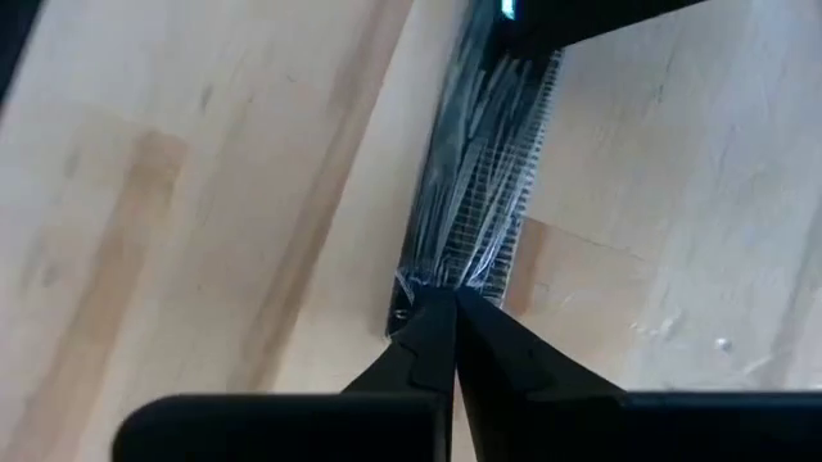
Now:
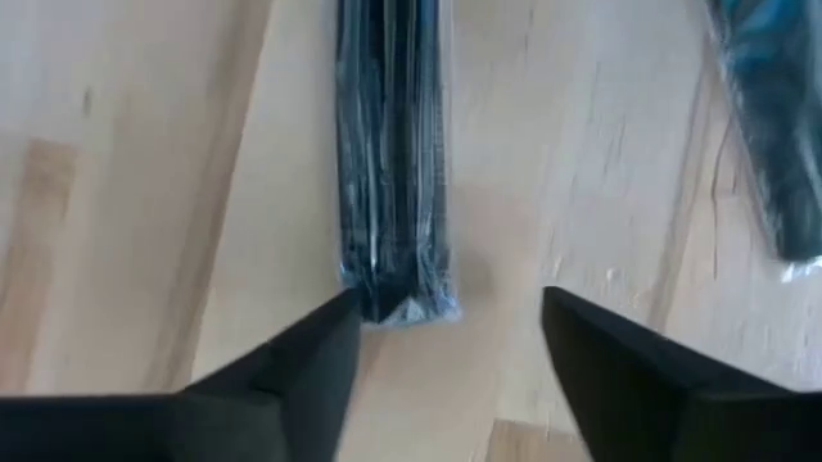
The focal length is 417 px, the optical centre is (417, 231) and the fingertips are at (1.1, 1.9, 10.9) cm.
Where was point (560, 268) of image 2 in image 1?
[671, 331]
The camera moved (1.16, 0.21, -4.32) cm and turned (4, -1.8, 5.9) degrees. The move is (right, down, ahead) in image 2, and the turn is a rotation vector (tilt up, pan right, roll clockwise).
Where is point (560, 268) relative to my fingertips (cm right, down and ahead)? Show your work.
Same point in image 1: (671, 331)
Lens distortion: small
With the camera's turn undone = (671, 331) rotated by (-4, 1.8, -5.9) degrees = (705, 336)
Disparity in x = 705 − 560 = 145 px
Pixels from centre = 705 − 417 = 288 px
Depth = (focal length × move right − pixels from centre × move ahead) / disparity = (417 × 1.16 − 288 × (-4.32)) / 145 = (483.72 − (-1244.16)) / 145 = 1727.88 / 145 = 11.9 cm
Right of the camera = (x − centre x) × depth / focal length = (560 − 417) × 11.9 / 417 = 4.1 cm
Down from the camera = (y − centre y) × depth / focal length = (268 − 231) × 11.9 / 417 = 1.1 cm
Offset = (right, down, depth) − fingertips = (4.1, 1.1, 11.9) − (1.1, 1.9, 10.9) = (3.0, -0.8, 1.0) cm
Would closing now pinch that exact spot? maybe
